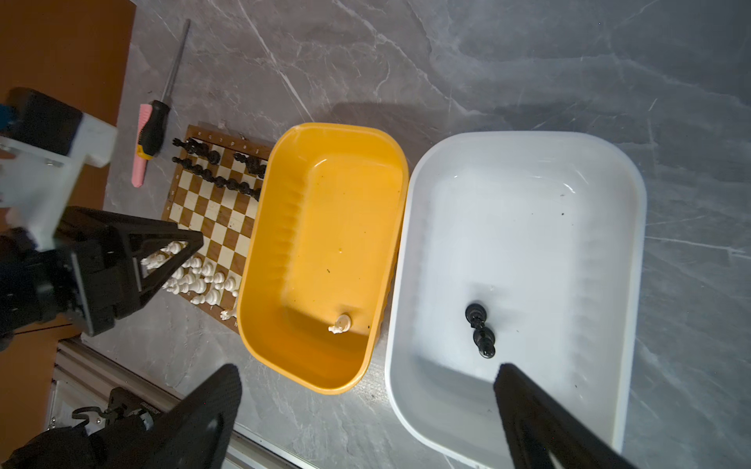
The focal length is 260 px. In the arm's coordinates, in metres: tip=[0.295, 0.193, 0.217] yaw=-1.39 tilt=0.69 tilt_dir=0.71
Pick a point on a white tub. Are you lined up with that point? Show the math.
White tub: at (528, 183)
Going straight down, the gripper lands at: (435, 298)
Gap right in the picture ~ 0.092 m
Gap up in the picture ~ 0.106 m
Picture right, in the arm's axes = (cos(yaw), sin(yaw)) = (cos(-1.39), sin(-1.39)) = (0.180, -0.984)
Picture up, in the arm's axes = (-sin(yaw), cos(yaw)) = (0.984, 0.180)
Move = gap right * picture right + gap up * picture up = 0.092 * (0.180, -0.984) + 0.106 * (0.984, 0.180) = (0.121, -0.071) m
New position = tip + move = (0.295, 0.193) + (0.121, -0.071) = (0.416, 0.122) m
Length of the move = sqrt(0.121**2 + (-0.071)**2) = 0.140 m
Lined up (within 0.02 m)? 0.140 >= 0.02, so no
